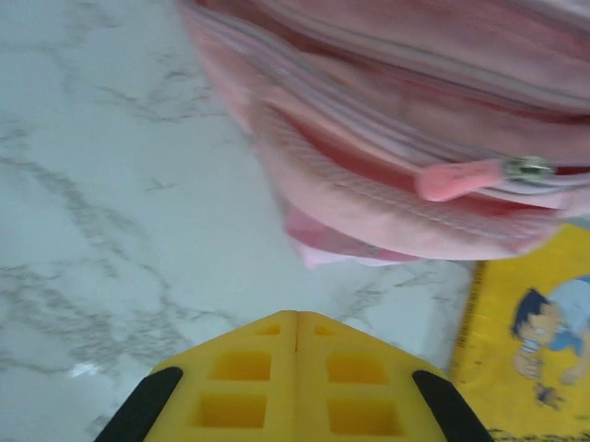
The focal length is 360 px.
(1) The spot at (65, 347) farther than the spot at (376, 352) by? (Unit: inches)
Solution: 4.7 inches
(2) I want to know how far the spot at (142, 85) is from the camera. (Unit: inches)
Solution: 7.6 inches
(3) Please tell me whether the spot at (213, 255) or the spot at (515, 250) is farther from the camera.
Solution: The spot at (213, 255)
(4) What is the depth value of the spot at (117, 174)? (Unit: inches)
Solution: 7.6 inches
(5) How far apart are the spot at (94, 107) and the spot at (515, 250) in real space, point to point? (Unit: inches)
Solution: 8.4 inches
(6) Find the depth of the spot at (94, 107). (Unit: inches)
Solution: 7.4 inches
